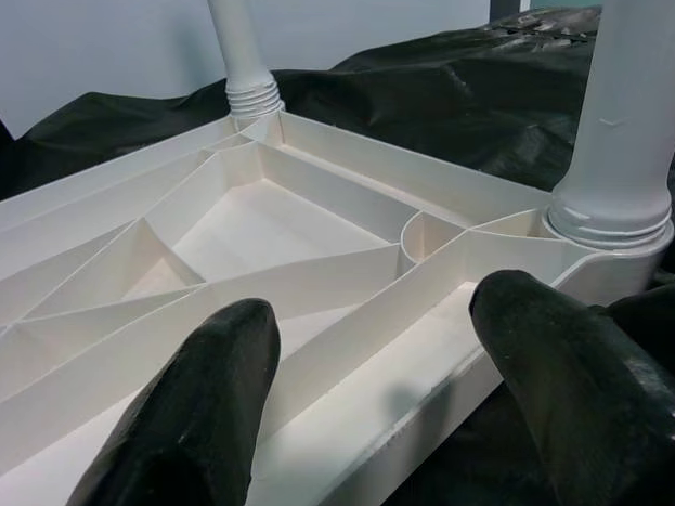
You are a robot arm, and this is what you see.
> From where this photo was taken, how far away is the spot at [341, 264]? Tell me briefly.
Roughly 20.8 cm.
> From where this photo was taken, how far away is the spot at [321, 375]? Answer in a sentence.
The spot at [321, 375] sits about 16.5 cm away.
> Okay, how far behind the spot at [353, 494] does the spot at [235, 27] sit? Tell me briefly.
Roughly 24.6 cm.
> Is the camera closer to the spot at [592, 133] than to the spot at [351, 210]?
yes
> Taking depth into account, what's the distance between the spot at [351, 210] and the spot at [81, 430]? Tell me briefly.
Around 17.1 cm.
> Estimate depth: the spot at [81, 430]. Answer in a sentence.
I'd estimate 17.0 cm.
